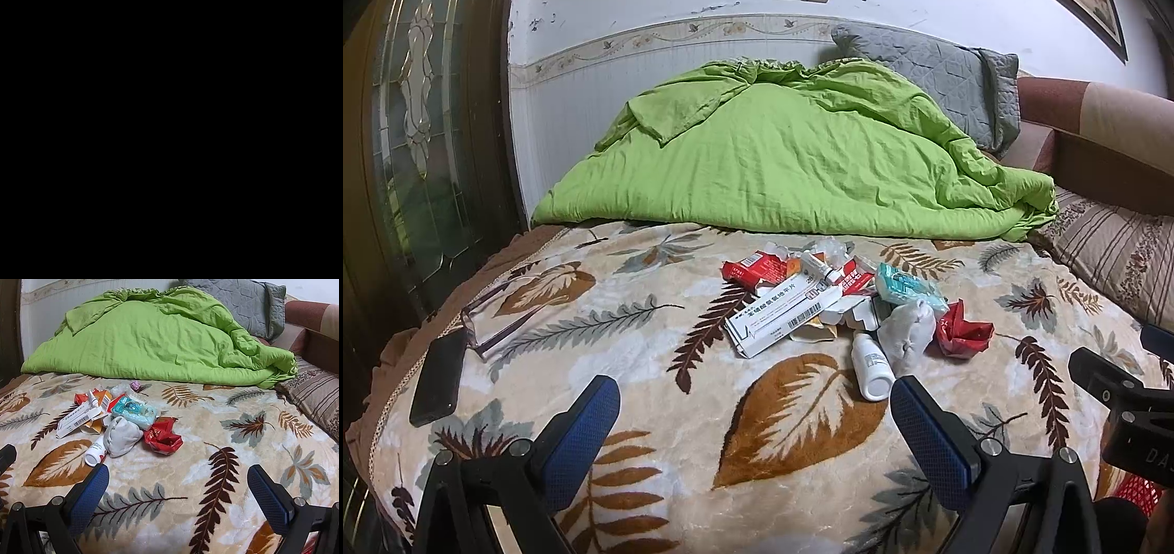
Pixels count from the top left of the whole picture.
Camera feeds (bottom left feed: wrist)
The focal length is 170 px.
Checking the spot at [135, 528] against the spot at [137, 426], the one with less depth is the spot at [135, 528].
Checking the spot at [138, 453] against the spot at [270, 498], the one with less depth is the spot at [270, 498].
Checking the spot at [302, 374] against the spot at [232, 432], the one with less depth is the spot at [232, 432].
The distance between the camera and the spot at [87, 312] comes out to 59.6 cm.
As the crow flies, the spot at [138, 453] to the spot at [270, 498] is 24.6 cm.
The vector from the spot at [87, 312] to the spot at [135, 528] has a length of 81.9 cm.
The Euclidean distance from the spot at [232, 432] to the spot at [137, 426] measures 21.1 cm.
